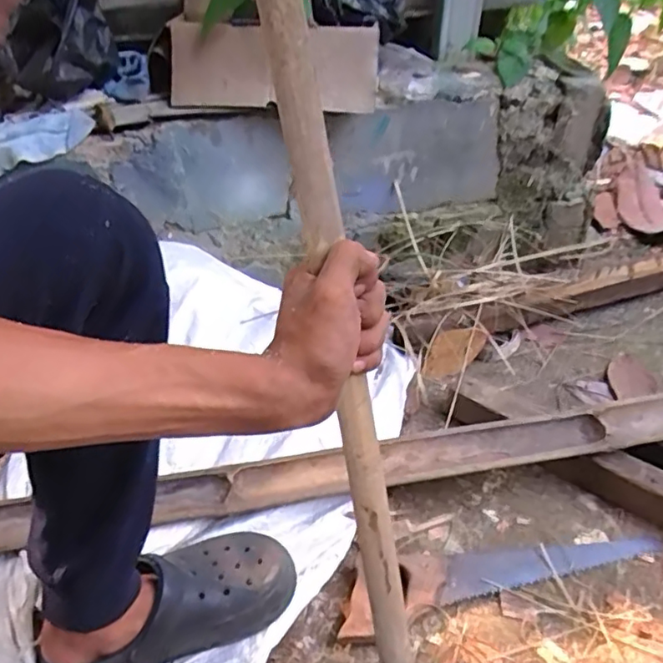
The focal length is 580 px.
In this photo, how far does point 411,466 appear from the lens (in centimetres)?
79.2

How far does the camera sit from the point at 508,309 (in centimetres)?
105.5

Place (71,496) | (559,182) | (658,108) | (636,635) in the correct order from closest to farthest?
(71,496) < (636,635) < (559,182) < (658,108)

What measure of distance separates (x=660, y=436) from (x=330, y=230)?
2.130 feet

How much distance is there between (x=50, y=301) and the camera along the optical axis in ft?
1.17

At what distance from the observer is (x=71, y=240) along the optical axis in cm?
35.9

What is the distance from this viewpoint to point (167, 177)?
953 mm

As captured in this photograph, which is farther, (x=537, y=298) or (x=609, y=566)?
(x=537, y=298)

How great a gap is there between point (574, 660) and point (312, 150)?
63.5 cm

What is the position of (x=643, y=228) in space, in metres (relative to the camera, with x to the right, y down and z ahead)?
(0.733, -0.243, 1.406)

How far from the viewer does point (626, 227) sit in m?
1.38

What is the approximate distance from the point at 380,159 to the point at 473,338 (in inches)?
14.58

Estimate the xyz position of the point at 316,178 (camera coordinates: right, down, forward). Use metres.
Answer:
(-0.010, -0.093, 0.355)

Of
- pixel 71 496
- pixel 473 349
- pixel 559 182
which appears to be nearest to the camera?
pixel 71 496

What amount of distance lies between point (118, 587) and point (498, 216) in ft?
3.08

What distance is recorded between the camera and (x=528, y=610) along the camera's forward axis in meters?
0.70

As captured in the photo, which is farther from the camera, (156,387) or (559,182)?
(559,182)

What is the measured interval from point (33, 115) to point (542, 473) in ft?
3.09

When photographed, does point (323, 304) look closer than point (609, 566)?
Yes

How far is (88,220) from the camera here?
0.36m

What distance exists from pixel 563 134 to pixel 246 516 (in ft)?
3.12

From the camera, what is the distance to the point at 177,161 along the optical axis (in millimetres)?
942

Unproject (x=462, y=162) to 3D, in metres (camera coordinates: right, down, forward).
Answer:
(0.249, -0.323, 1.132)
